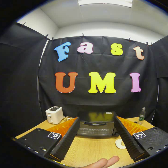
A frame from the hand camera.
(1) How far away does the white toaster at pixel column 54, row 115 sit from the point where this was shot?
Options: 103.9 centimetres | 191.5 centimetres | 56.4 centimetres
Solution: 56.4 centimetres
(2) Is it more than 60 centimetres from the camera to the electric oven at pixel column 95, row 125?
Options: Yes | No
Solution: No
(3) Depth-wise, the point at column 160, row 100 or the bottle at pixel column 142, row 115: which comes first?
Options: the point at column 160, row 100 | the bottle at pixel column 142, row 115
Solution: the bottle at pixel column 142, row 115
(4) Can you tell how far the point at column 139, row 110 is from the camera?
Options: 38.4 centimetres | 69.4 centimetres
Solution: 69.4 centimetres
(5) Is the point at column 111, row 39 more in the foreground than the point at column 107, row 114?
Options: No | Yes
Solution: No
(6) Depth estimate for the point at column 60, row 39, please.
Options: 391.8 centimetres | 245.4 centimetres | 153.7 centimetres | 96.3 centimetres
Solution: 96.3 centimetres
